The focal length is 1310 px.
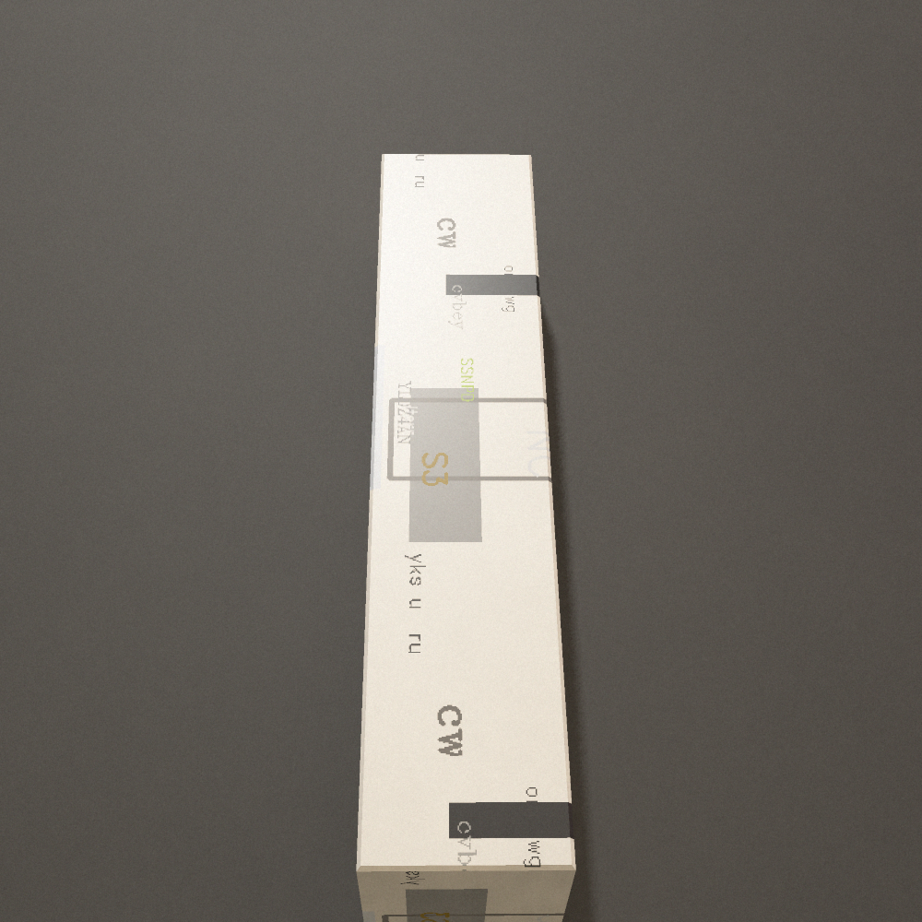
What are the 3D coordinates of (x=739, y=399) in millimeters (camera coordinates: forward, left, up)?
(357, -76, 17)

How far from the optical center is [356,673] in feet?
1.007

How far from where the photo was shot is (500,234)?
1.109 feet

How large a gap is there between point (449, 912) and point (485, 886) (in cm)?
1.8

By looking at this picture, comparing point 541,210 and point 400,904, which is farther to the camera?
point 541,210

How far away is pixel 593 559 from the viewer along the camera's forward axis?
326 mm

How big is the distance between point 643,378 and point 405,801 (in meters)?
0.154

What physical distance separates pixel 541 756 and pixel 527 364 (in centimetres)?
9.9

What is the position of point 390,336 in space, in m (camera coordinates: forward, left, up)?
(0.317, 0.017, 0.030)

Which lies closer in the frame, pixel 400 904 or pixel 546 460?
pixel 400 904

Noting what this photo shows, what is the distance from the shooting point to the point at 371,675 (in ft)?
0.868

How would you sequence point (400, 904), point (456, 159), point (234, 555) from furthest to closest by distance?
1. point (456, 159)
2. point (234, 555)
3. point (400, 904)

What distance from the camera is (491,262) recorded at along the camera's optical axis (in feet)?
1.090

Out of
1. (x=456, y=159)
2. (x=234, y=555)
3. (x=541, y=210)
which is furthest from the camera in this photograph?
(x=541, y=210)

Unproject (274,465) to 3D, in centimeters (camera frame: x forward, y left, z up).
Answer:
(34.1, 4.9, -0.1)

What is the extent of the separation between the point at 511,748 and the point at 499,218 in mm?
147

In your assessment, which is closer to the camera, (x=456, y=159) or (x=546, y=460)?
(x=546, y=460)

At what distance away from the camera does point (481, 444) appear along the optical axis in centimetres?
29.9

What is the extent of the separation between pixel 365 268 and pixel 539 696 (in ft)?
0.540

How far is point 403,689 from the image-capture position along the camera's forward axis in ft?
0.863

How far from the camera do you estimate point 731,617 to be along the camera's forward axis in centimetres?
31.7

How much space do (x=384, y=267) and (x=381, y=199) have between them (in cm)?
2.5

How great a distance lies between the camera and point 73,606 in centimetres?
31.6
